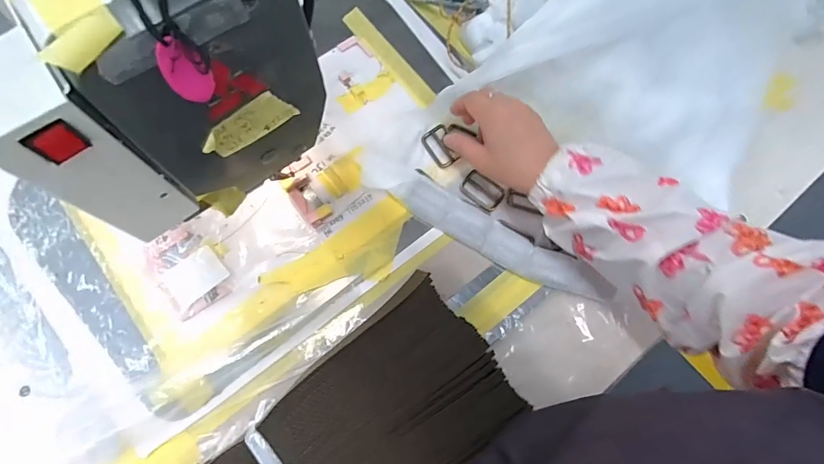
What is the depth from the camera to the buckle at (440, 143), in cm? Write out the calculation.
Edges: (429, 130), (452, 165)
Physical size across the view ≈ 4.3 cm
Size in the image = √((452 − 429)² + (165 − 130)²) = 42 px
Focal length ≈ 430 px
Distance = focal length × physical size / size in the image = 430 × 4.3 / 42 = 44.0 cm
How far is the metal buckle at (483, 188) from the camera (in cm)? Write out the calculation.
Edges: (463, 179), (501, 203)
Physical size across the view ≈ 4.5 cm
Size in the image = √((501 − 463)² + (203 − 179)²) = 45 px
Distance = focal length × physical size / size in the image = 430 × 4.5 / 45 = 43.0 cm
